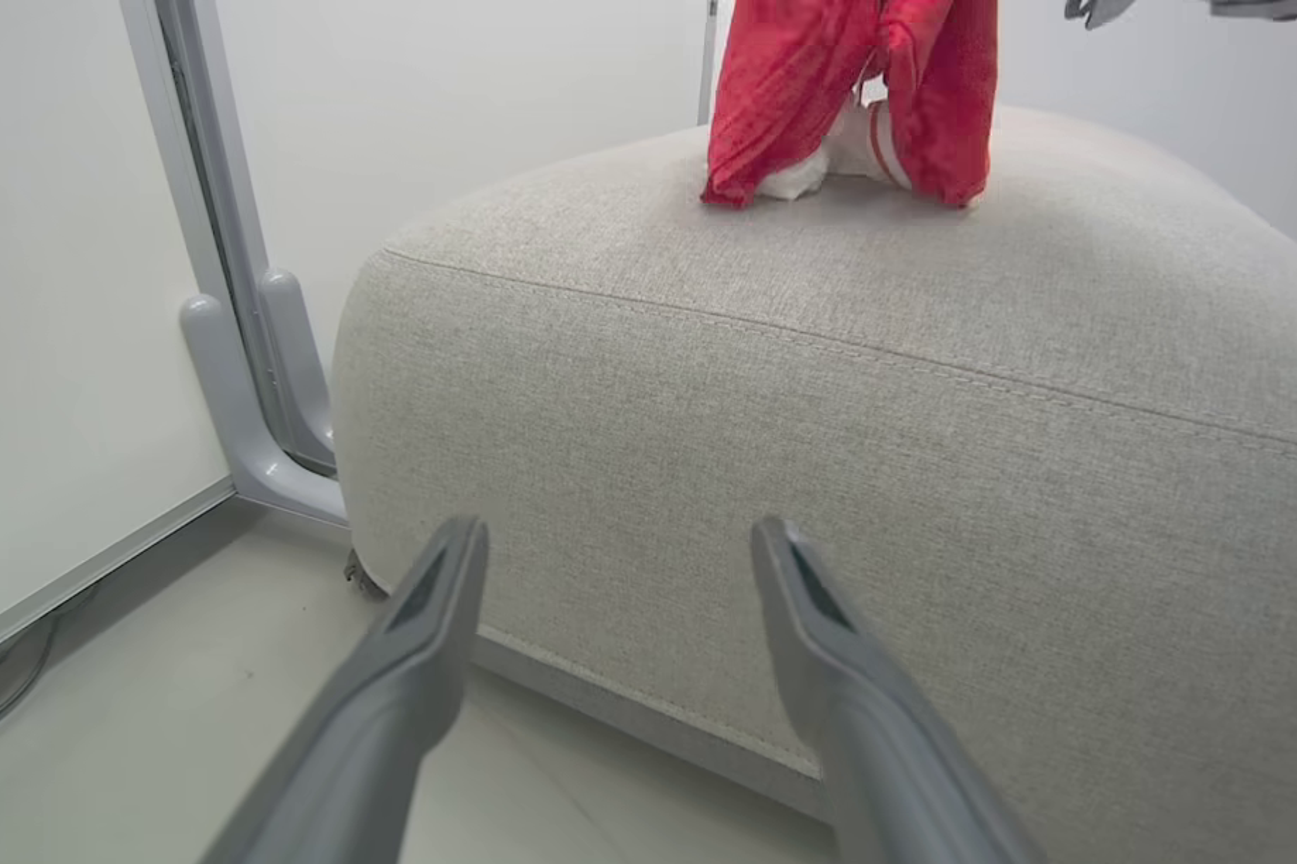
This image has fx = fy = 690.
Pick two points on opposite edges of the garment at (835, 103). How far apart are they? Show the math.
True size ≈ 12.4 cm
Opposite edges: (716, 103), (991, 103)
Apparent size = 991 - 716 = 275 px
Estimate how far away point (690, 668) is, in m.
0.354
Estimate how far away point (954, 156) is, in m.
0.313
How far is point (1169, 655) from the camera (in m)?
0.241
